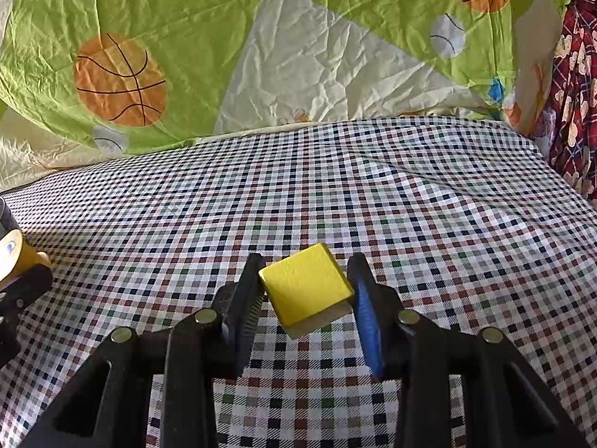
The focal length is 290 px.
The breadth of the yellow square block @ [307, 288] is about 28 millimetres.
In camera coordinates, the yellow square block @ [307, 288] has a depth of 98 millimetres.
From where the picture was taken, the checked cloth @ [458, 215] is about 233 millimetres away.
